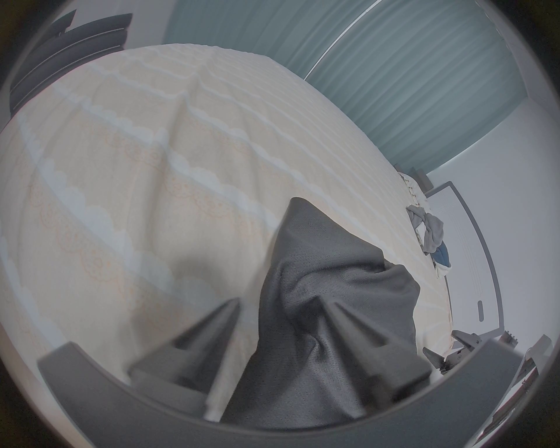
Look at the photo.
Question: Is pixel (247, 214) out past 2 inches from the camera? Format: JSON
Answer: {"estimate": true}

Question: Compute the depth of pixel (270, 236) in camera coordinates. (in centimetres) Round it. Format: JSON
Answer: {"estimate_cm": 12}

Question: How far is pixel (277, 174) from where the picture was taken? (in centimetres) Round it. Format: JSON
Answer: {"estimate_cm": 16}

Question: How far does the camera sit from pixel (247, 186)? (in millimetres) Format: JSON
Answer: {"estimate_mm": 131}

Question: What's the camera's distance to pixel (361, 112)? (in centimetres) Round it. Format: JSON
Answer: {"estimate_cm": 108}

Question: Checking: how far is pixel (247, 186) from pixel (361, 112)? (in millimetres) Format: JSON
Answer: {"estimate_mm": 1583}

